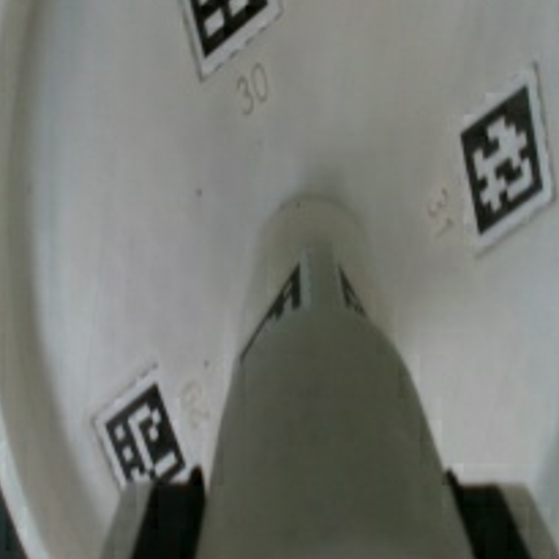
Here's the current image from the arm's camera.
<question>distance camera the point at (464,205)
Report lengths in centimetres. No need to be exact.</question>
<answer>about 13 centimetres</answer>
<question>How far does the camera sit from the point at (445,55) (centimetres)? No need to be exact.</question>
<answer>about 12 centimetres</answer>
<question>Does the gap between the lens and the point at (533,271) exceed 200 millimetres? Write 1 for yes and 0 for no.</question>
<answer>0</answer>
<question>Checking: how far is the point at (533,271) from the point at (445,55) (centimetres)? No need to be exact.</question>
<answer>about 5 centimetres</answer>
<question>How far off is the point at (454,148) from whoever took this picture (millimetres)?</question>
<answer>about 122 millimetres</answer>
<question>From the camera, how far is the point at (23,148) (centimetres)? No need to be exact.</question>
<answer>about 13 centimetres</answer>
